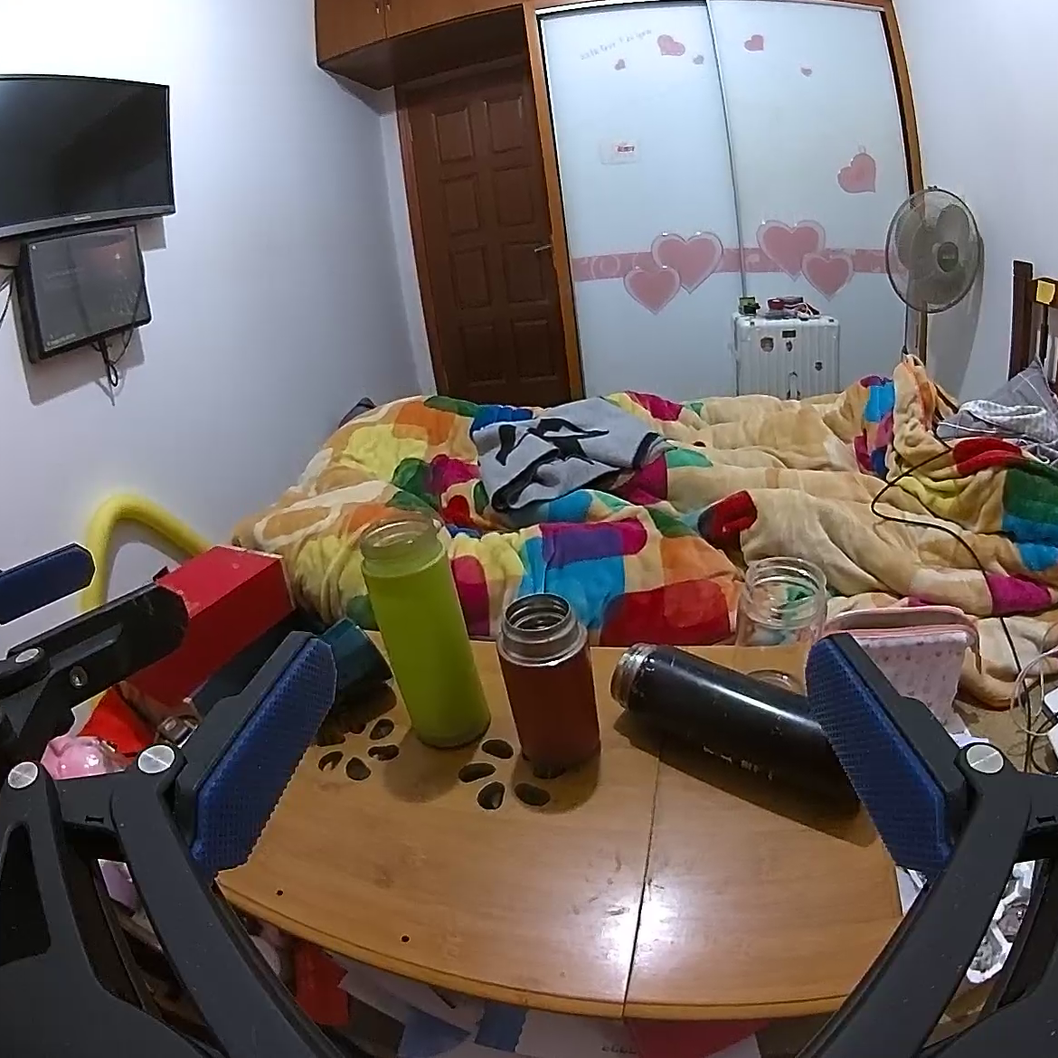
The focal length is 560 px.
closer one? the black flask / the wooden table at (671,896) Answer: the wooden table
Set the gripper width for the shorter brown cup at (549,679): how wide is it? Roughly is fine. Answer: 2 inches
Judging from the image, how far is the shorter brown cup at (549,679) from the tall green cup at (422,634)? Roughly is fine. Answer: 4 inches
